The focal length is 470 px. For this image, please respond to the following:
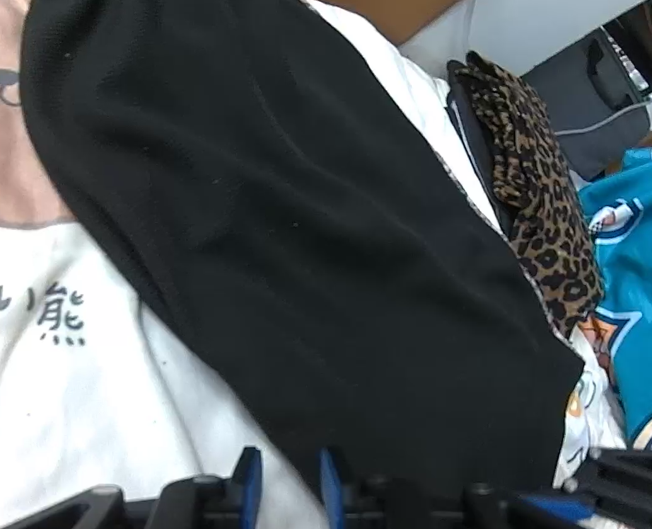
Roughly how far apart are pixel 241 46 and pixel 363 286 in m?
0.150

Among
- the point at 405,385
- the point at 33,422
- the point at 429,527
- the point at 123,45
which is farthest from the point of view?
the point at 405,385

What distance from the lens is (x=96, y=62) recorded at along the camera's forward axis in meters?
0.177

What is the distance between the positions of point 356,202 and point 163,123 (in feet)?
0.382

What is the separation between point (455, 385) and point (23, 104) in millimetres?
288

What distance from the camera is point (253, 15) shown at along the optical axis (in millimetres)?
248

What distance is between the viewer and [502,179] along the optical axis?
44.4cm

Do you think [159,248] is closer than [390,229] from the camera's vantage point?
Yes

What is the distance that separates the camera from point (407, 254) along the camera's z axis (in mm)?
280

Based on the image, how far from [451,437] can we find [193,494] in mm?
203

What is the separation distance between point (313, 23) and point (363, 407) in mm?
279

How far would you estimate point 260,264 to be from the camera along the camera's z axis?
8.10 inches

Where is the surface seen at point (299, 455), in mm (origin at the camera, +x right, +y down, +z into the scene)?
(-11, 82, 188)

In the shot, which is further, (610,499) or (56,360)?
(610,499)

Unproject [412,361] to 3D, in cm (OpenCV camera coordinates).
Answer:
(5.0, 5.5, 26.1)

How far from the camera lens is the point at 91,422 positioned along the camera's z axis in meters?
0.141

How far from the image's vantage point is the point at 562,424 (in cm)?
37.2

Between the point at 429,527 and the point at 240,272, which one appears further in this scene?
the point at 240,272

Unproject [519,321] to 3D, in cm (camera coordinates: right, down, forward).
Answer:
(16.6, 4.3, 37.2)

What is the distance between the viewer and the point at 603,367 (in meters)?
0.570

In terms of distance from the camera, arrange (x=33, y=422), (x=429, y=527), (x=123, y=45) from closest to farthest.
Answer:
(x=429, y=527)
(x=33, y=422)
(x=123, y=45)

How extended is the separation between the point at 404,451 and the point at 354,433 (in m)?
0.037

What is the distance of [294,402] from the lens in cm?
19.1
